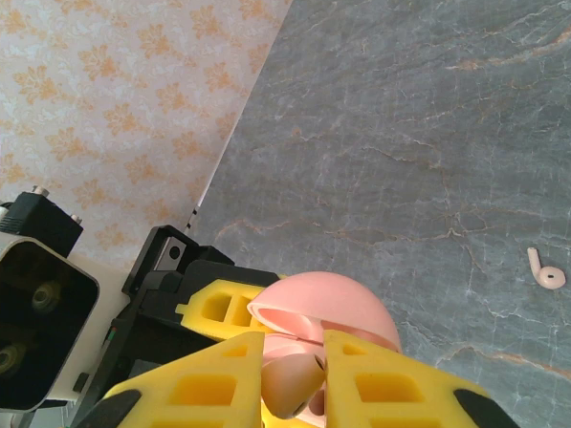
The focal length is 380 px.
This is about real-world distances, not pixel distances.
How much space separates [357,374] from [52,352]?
0.320 ft

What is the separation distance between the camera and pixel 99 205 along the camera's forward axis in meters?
0.68

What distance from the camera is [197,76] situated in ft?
2.22

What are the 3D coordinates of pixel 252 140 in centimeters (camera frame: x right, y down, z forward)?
(-5.3, -11.9, 60.7)

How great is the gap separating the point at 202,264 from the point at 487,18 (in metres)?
0.36

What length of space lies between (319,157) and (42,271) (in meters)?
0.39

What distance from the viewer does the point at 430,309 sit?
1.051 feet

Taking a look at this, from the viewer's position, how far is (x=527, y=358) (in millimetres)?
259

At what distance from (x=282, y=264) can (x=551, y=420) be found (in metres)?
0.30

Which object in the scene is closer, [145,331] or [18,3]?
[145,331]

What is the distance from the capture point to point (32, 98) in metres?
0.57

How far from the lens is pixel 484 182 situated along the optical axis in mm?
311

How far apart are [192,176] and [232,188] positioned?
0.555 ft

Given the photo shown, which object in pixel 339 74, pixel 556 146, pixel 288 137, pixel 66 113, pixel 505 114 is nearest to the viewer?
pixel 556 146

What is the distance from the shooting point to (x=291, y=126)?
537mm

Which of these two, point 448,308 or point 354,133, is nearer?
point 448,308

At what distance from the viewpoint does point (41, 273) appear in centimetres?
10.9

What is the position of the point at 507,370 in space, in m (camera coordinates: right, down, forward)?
(0.161, 0.114, 0.267)

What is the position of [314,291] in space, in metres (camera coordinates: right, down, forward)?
(0.008, 0.022, 0.108)

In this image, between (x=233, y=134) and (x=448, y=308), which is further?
(x=233, y=134)

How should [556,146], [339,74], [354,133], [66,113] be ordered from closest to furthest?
[556,146] → [354,133] → [339,74] → [66,113]

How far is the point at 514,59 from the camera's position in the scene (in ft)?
1.04

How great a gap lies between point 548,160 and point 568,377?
154mm
